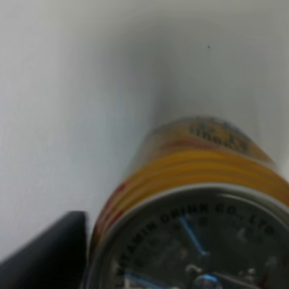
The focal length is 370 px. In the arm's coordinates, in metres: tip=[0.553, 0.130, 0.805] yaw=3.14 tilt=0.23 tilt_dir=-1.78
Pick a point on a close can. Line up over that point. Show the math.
Close can: pixel (208, 180)
Where the gripper would land: (201, 236)
Error right in the picture: about -0.002 m
Error up in the picture: about 0.027 m
Picture right, in the arm's axes = (cos(yaw), sin(yaw)) = (cos(3.14), sin(3.14)) = (-1.000, 0.002)
Picture up, in the arm's axes = (-sin(yaw), cos(yaw)) = (-0.002, -1.000)
Move = error right * picture right + error up * picture up = -0.002 * (-1.000, 0.002) + 0.027 * (-0.002, -1.000) = (0.002, -0.027) m
New position = tip + move = (0.553, 0.130) + (0.002, -0.027) = (0.555, 0.103) m
Length of the move = sqrt(0.002^2 + (-0.027)^2) = 0.027 m
Lined up before moving (within 0.02 m)? 0.027 >= 0.02, so no
